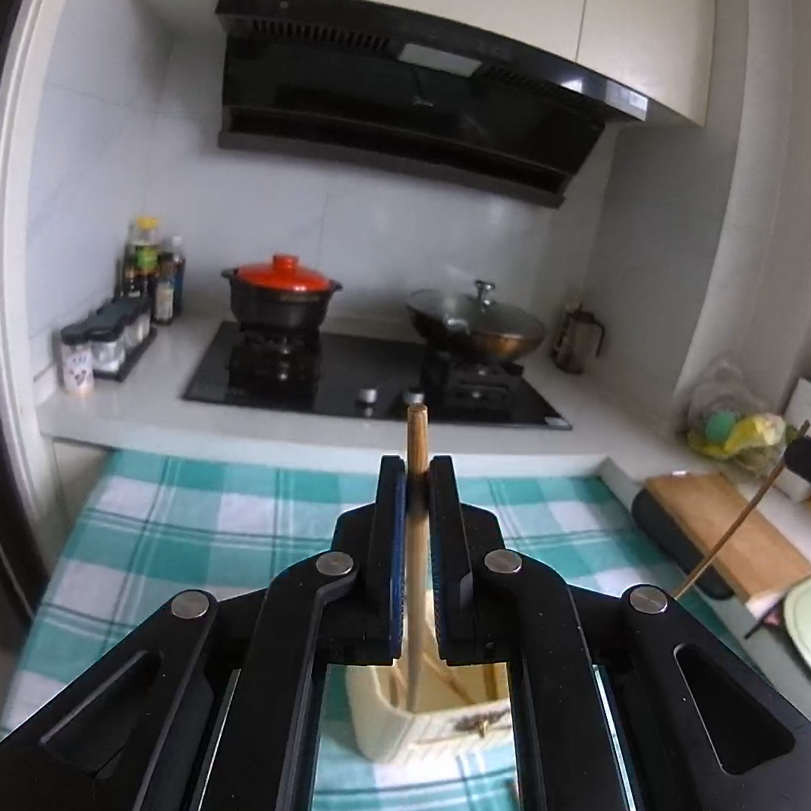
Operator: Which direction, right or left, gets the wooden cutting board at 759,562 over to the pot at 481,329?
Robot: Left.
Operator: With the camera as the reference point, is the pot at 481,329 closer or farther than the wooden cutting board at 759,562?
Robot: Farther.
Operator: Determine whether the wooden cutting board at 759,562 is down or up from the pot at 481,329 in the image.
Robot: Down.
